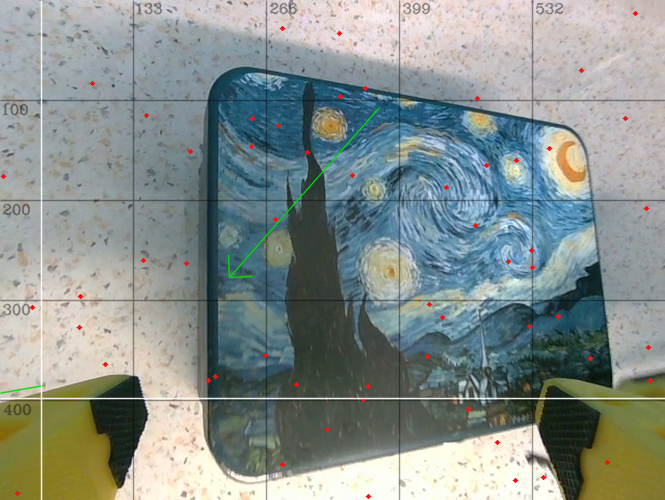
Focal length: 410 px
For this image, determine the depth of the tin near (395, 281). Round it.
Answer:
approx. 14 centimeters
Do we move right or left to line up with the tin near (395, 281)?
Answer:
right
